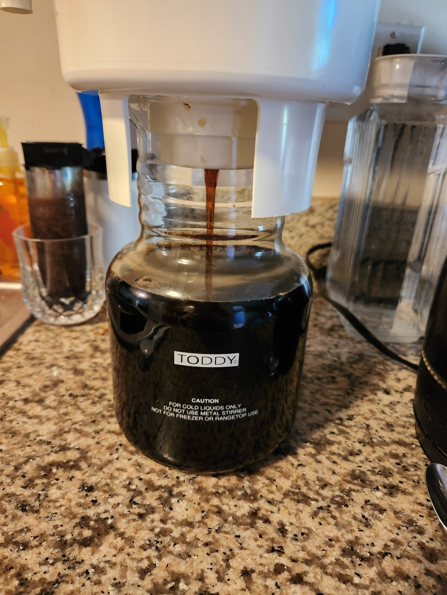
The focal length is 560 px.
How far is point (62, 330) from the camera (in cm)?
51.1
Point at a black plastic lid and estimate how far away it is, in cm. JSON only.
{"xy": [53, 154], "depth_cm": 47.1}
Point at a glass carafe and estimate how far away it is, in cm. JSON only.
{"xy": [205, 301], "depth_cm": 31.2}
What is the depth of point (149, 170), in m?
0.346
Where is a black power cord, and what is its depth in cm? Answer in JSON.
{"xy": [347, 313], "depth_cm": 50.8}
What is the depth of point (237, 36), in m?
0.257
